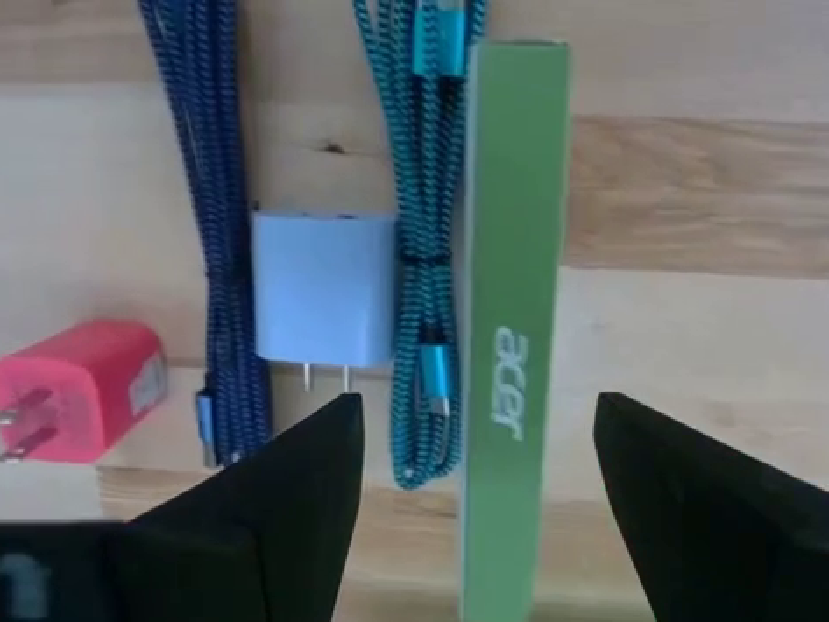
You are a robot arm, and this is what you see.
> If the pink-red plug block @ <76, 389> were shoved sideways into the pale blue-grey plug block @ <321, 288>, which side of the pink-red plug block @ <76, 389> would take the hit, left or right, as the camera sees it?
Right.
> Suppose a robot must pull the pink-red plug block @ <76, 389>, not push it, so it lines up with the image centre. Which side of the pink-red plug block @ <76, 389> should the gripper hold, right or left?
Right.
> Coming at the pale blue-grey plug block @ <321, 288> from the side nearest the gripper: is that from the right or left in the image?
Right.
> With a dark bar growing down from the image's top, would the pink-red plug block @ <76, 389> stay uncovered longer than the pale blue-grey plug block @ <321, 288>?
Yes.
